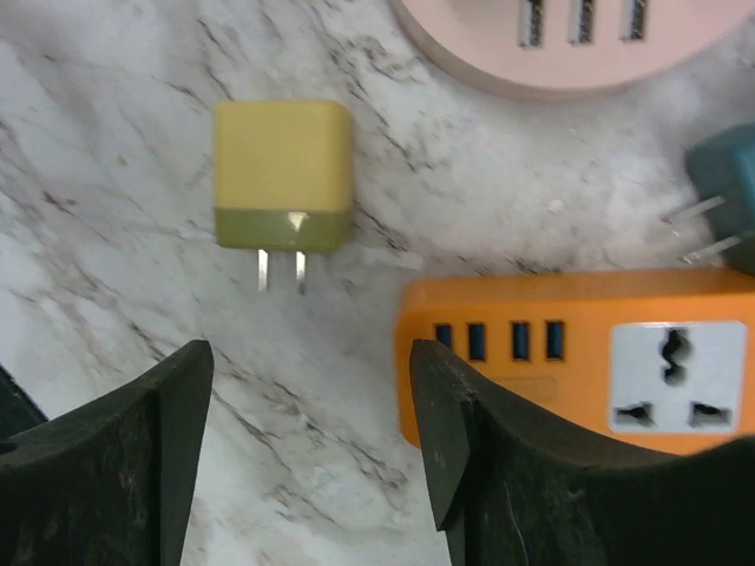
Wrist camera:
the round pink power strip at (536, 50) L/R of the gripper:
right
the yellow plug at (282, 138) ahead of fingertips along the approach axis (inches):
1.8
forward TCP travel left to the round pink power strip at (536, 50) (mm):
45
